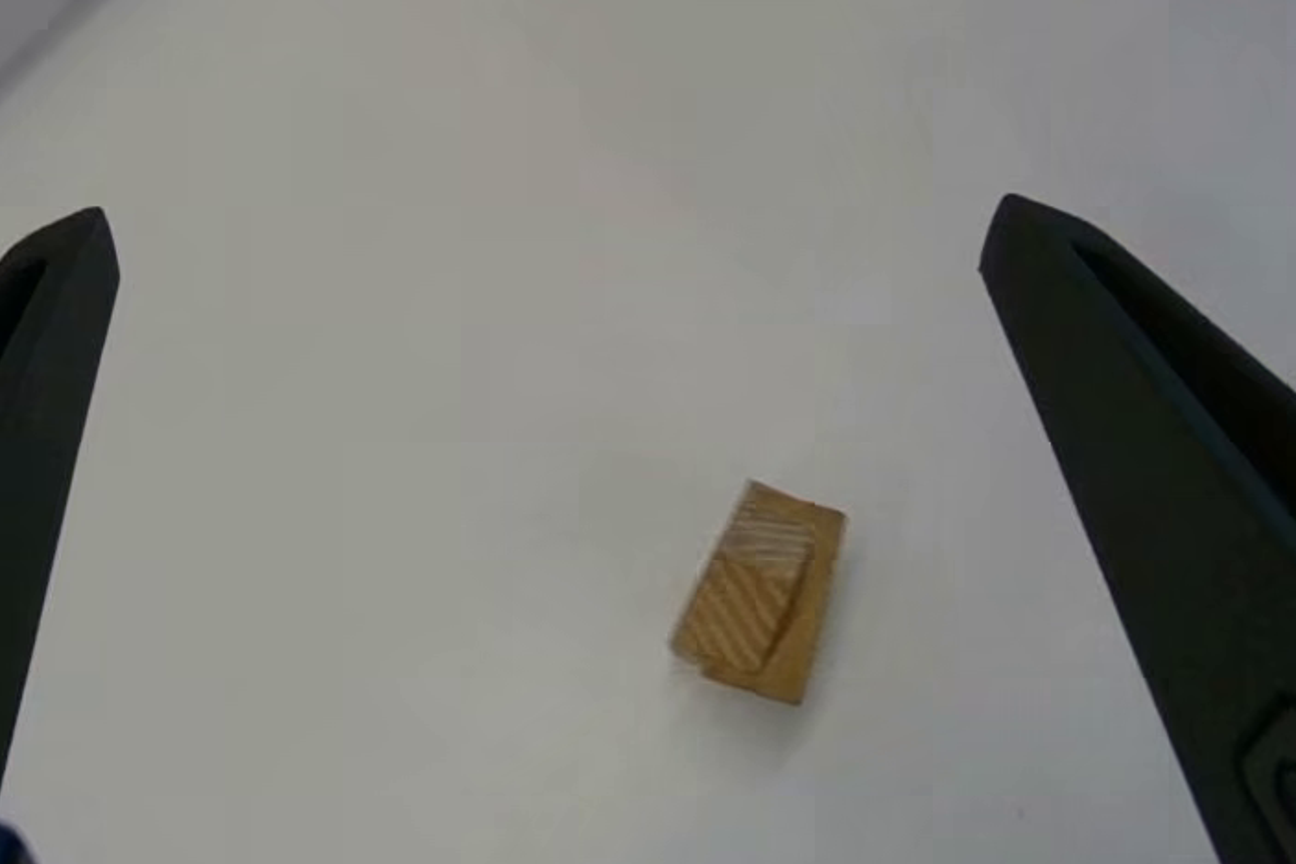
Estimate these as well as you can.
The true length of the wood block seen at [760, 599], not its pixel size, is 60 millimeters.
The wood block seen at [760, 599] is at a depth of 363 millimeters.
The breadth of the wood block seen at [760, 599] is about 38 millimeters.
